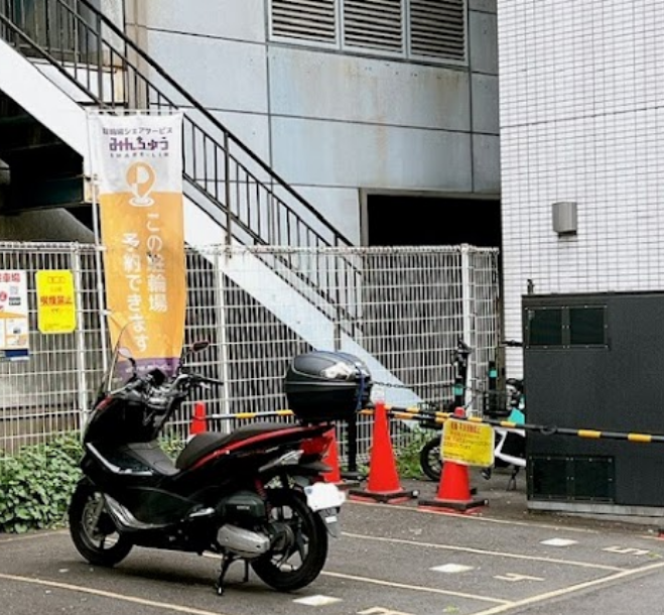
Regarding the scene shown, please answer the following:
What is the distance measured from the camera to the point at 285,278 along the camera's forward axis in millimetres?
13945

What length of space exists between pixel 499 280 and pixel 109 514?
7563 mm

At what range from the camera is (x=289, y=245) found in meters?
15.8

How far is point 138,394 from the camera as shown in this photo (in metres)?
9.47

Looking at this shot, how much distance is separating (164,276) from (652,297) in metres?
3.69

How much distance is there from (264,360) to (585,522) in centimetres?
361

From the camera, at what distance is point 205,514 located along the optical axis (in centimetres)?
911

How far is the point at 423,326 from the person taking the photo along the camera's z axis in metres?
15.5

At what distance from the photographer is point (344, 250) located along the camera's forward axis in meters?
14.8

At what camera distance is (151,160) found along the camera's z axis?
36.9 feet

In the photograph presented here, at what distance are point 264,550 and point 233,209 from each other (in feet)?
24.0

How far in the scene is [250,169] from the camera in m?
16.3

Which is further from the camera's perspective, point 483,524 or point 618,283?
point 618,283

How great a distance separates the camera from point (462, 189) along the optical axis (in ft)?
62.0

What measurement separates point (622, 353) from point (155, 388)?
3733mm

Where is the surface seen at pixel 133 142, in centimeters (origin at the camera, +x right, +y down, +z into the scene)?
(-151, -126, 1127)

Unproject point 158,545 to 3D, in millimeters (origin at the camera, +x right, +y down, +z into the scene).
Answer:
(-1106, 1522, 9463)

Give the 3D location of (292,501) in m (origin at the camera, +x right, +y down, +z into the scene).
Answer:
(-0.24, 1.20, 9.10)

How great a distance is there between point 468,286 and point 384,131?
3137mm
